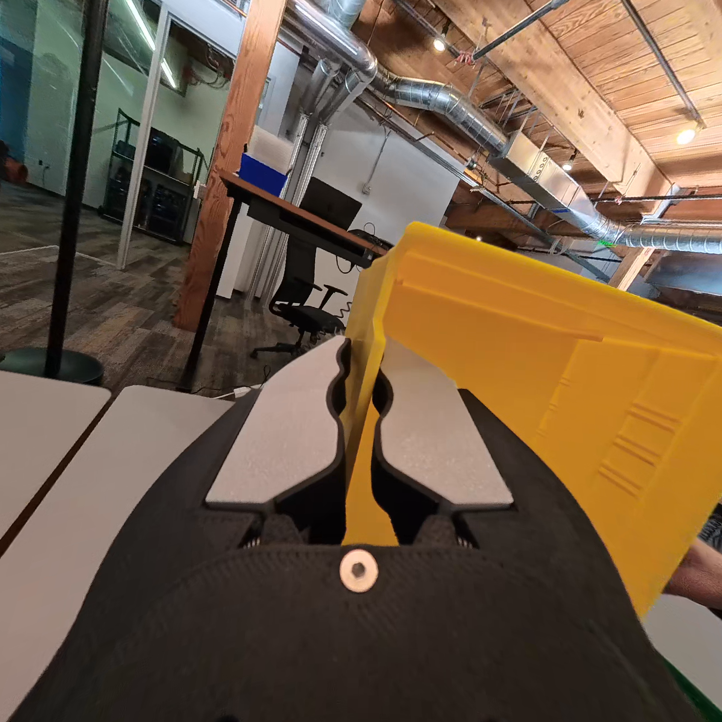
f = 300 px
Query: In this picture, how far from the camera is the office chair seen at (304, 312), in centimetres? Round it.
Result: 242 cm
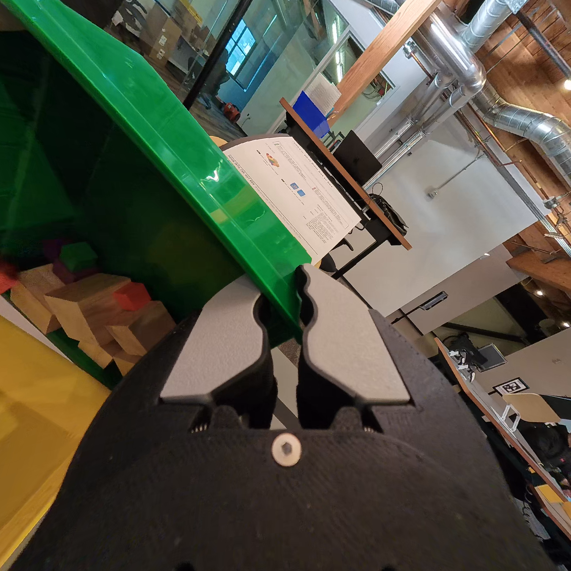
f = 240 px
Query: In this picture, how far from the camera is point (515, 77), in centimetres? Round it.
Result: 279 cm
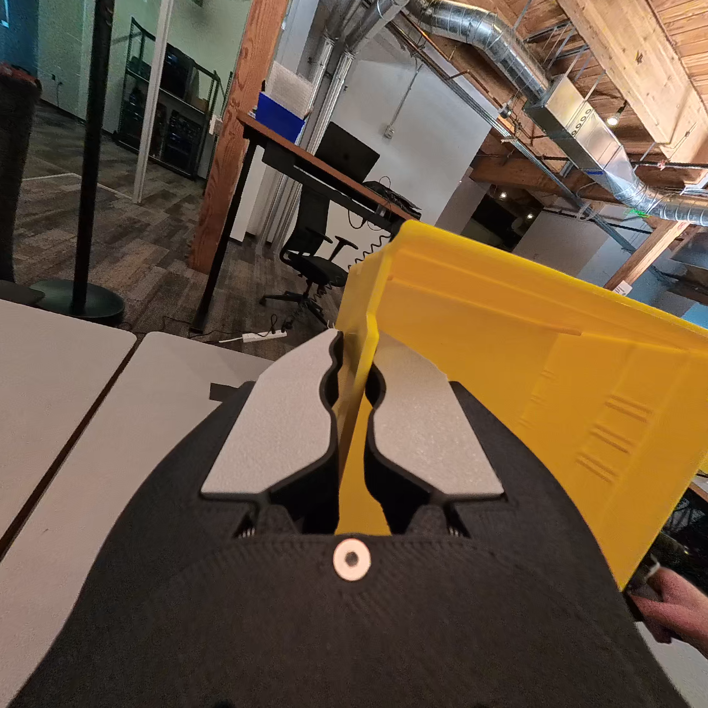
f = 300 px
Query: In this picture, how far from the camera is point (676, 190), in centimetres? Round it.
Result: 383 cm
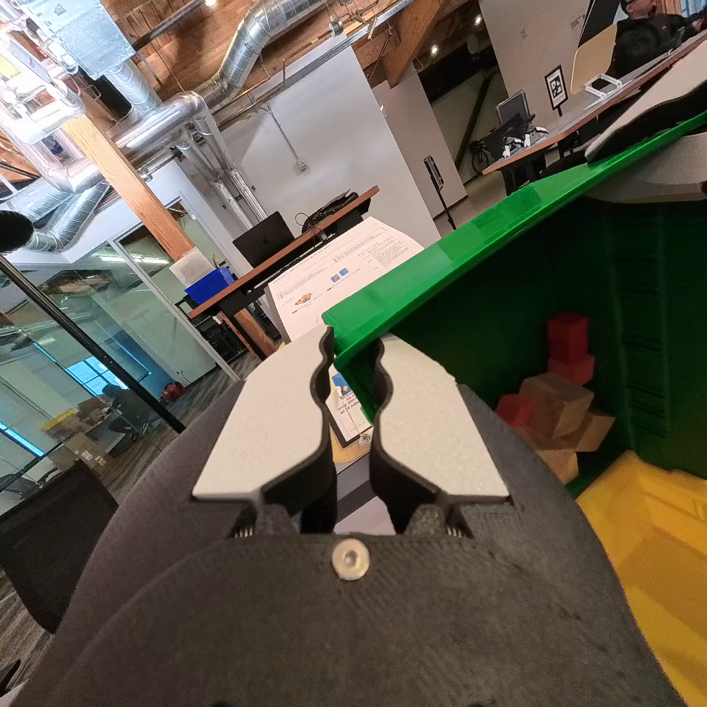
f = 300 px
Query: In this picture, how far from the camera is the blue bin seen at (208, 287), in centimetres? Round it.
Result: 155 cm
